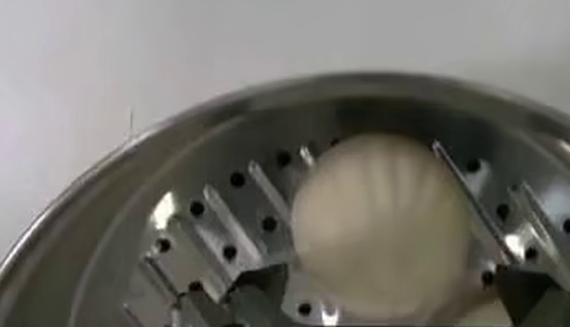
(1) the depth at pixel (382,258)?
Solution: approximately 0.208 m
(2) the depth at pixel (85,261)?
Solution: approximately 0.255 m
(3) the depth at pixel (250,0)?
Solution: approximately 0.397 m
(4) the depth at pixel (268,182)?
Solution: approximately 0.252 m
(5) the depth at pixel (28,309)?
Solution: approximately 0.221 m
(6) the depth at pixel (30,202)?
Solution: approximately 0.425 m
